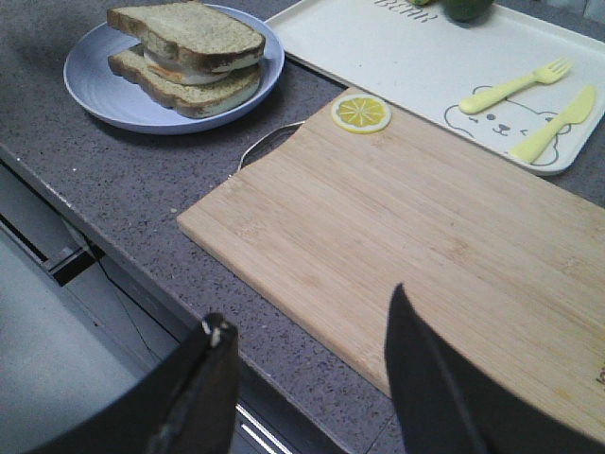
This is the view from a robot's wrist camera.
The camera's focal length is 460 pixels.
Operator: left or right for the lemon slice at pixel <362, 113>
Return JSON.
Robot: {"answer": "right"}
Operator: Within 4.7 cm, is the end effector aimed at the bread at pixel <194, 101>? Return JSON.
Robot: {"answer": false}
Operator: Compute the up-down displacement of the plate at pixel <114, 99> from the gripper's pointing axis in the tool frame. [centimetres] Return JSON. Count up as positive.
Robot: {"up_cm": 1.3}
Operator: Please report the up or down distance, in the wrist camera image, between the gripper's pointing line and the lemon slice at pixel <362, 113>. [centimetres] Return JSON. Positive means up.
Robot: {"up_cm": 0.5}
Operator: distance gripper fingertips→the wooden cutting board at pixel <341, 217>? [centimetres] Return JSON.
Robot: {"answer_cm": 26.3}
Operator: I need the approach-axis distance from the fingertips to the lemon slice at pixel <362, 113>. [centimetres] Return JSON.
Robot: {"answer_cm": 36.2}
